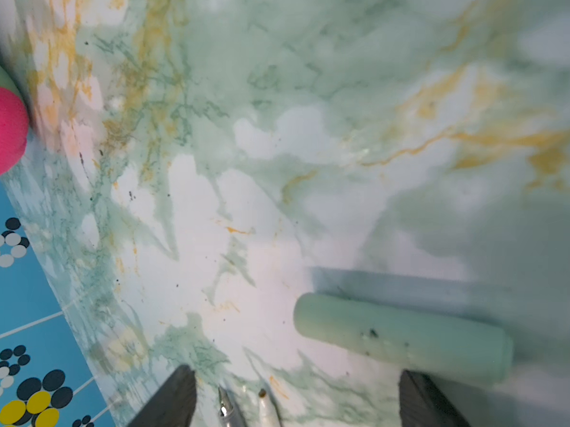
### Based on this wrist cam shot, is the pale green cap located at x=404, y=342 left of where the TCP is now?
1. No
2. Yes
1

